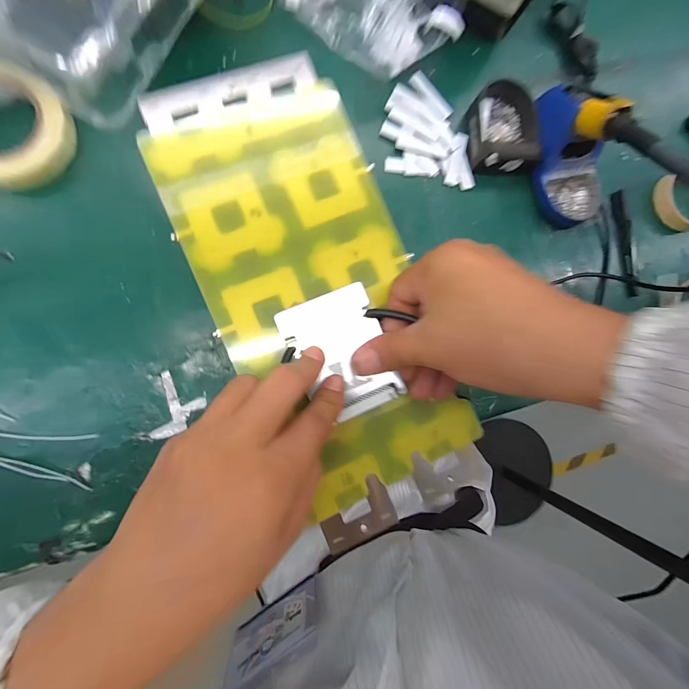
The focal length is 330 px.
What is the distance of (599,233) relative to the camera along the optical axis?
41.2 cm

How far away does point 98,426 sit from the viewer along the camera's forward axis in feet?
1.063

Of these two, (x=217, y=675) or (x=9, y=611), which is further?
(x=217, y=675)

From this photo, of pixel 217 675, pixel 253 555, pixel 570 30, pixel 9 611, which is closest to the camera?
pixel 253 555

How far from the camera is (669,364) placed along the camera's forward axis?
0.376 ft

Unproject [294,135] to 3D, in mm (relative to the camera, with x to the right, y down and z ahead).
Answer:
(-35, -146, 227)

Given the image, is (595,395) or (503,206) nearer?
(595,395)

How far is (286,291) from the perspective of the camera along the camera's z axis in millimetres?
221

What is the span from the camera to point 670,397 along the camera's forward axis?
0.377 ft

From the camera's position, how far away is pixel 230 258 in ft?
0.713

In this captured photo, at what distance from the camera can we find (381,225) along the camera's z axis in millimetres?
233

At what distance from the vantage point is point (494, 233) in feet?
1.320

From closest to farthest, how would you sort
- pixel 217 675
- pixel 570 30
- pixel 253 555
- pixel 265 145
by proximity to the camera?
pixel 253 555, pixel 265 145, pixel 217 675, pixel 570 30

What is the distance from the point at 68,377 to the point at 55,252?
132 mm

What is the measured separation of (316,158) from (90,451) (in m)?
0.342

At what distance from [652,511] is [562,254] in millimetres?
366

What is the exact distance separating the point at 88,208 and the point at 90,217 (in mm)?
15

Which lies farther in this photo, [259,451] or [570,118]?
[570,118]

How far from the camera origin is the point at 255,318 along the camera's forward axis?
0.218 metres

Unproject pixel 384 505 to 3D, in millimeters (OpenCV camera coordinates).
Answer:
(27, 109, 220)

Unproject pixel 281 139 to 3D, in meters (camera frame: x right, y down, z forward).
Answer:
(-0.044, -0.142, 0.225)

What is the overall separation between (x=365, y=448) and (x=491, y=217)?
0.335 m

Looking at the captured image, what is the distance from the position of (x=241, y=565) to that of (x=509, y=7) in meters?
0.556
